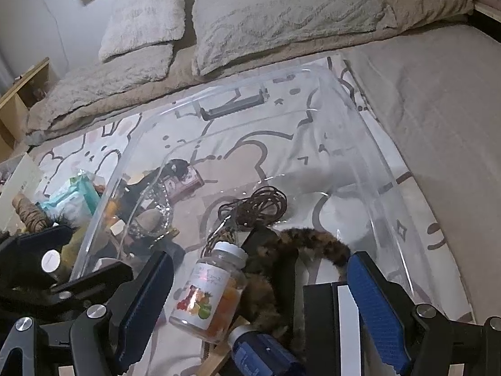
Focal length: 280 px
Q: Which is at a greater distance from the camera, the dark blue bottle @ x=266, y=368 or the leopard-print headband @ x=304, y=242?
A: leopard-print headband
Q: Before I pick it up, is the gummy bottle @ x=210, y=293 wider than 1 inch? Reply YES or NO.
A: YES
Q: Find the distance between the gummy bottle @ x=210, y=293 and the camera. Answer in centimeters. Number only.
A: 27.6
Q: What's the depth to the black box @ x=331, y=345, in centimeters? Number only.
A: 19.0
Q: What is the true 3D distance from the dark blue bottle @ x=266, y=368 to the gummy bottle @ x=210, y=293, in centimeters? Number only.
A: 10.2
